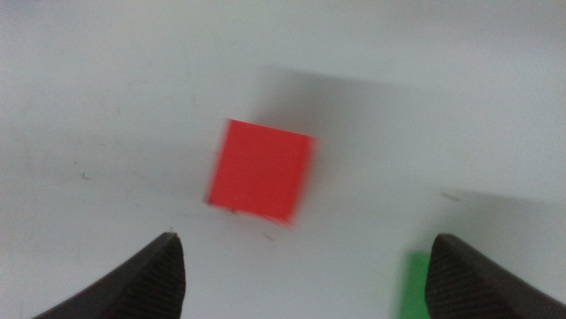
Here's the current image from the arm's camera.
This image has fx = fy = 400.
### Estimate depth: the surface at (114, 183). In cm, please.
27.6 centimetres.

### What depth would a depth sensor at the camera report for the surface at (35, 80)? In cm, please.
27.8 centimetres.

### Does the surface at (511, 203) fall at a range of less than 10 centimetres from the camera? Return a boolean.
False

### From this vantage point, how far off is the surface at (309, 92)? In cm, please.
27.4 centimetres.

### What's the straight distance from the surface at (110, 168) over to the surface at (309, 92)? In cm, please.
14.6 centimetres.

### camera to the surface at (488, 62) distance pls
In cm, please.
27.2 centimetres.

